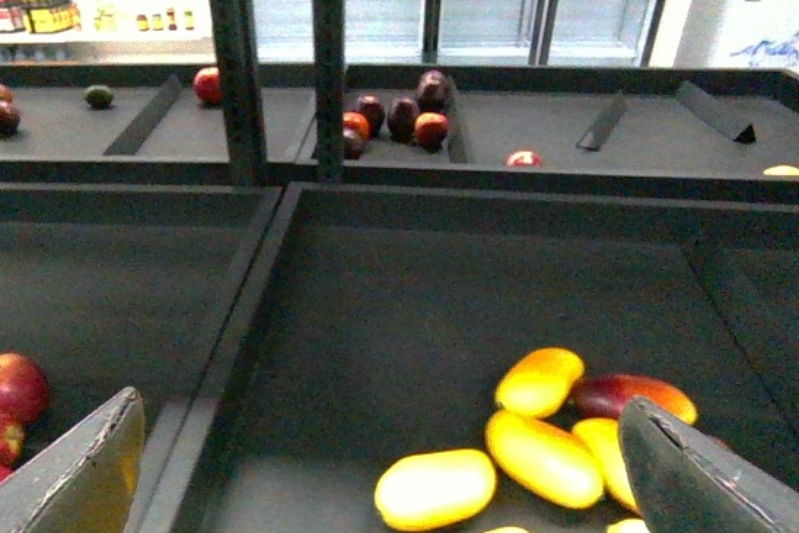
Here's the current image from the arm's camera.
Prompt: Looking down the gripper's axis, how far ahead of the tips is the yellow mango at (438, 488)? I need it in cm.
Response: Roughly 26 centimetres.

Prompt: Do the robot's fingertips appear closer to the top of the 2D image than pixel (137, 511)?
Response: Yes.

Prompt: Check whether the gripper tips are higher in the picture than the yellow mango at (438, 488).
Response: Yes.

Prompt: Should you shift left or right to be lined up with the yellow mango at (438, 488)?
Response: Right.

